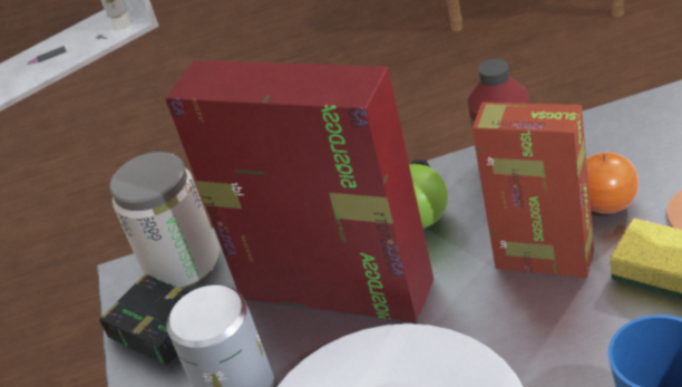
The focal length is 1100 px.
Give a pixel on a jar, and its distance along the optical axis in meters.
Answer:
(164,219), 1.099 meters

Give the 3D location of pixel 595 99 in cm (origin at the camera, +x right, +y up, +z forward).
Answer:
(54.7, 20.2, 237.3)

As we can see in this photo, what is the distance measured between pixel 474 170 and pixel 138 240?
0.38 meters

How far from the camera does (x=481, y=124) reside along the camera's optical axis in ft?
3.22

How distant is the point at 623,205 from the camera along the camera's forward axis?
1.10 m

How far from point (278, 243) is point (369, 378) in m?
0.15

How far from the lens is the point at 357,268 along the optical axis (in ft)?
3.40

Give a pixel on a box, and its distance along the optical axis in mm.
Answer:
[307,184], 983 mm

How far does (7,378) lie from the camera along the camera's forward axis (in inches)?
82.57

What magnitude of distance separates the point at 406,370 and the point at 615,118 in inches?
16.25

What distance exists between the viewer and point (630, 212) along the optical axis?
1.12 meters

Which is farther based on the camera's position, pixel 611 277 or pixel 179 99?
pixel 611 277

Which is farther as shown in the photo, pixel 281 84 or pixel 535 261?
pixel 535 261

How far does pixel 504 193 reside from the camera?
3.353 ft

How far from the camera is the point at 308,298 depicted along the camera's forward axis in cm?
109.5

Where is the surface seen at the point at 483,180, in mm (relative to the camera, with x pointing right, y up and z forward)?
(131, 12, 1019)

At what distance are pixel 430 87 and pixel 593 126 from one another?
4.316ft

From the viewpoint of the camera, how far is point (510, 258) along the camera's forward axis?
1077 millimetres
